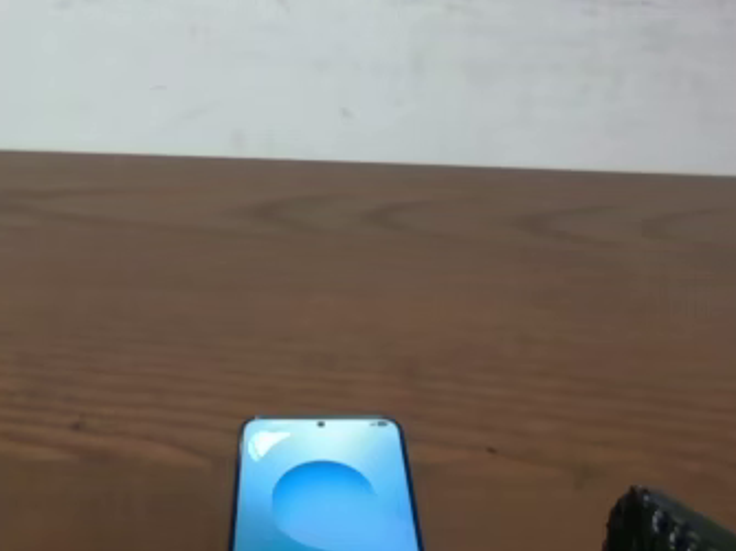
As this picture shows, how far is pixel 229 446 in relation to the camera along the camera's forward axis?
0.332m

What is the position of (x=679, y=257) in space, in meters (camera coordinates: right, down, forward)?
(0.215, -0.012, 0.519)

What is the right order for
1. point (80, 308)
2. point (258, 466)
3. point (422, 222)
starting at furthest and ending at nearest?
point (422, 222) → point (80, 308) → point (258, 466)

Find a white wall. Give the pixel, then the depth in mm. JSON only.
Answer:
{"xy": [291, 12], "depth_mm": 561}

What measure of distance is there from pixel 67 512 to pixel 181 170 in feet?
1.177

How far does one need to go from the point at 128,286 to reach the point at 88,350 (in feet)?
0.217

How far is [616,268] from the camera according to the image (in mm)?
501

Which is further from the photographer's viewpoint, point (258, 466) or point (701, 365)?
point (701, 365)

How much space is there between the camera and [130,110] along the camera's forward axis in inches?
23.41

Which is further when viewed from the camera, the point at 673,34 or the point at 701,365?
the point at 673,34

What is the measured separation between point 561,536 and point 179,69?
0.457m

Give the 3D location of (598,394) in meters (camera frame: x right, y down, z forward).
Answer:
(0.120, 0.062, 0.389)

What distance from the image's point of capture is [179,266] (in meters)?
0.464

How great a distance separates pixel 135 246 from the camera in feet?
1.582

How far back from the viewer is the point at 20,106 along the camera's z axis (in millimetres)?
587

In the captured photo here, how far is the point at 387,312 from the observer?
1.436 ft

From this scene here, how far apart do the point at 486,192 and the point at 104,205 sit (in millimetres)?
304

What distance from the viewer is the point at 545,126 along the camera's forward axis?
2.046ft
